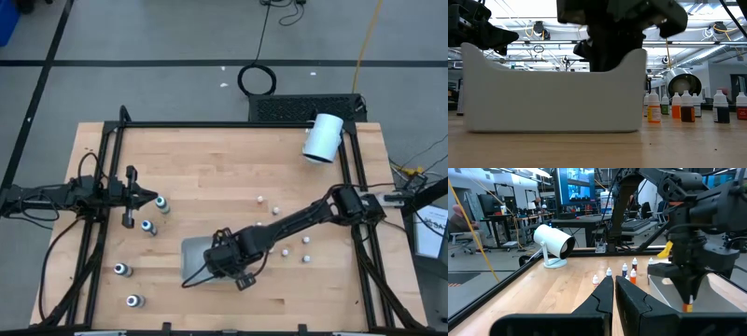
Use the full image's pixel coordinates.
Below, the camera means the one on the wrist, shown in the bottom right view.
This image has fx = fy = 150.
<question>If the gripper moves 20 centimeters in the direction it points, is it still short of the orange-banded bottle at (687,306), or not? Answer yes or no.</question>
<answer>no</answer>
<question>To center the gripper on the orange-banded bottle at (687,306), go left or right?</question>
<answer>Going by the photo, right.</answer>
